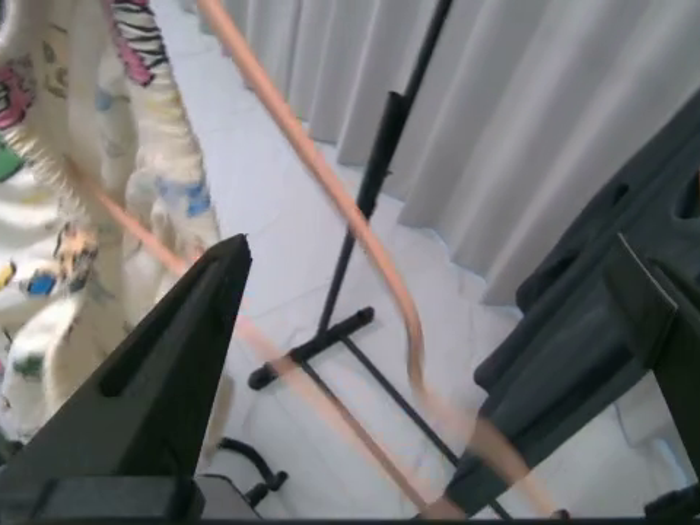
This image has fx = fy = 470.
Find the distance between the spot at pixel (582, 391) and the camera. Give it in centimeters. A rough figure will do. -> Roughly 50 cm from the viewpoint.
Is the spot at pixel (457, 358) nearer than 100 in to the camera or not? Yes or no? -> Yes
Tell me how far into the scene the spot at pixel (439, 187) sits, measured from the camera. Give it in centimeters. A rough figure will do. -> It's 160 cm away.
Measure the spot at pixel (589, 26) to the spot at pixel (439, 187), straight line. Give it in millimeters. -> 675 mm or so.
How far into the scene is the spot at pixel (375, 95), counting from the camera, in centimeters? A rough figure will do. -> It's 164 cm away.
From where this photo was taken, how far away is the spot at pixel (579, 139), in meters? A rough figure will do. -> Around 1.18 m.
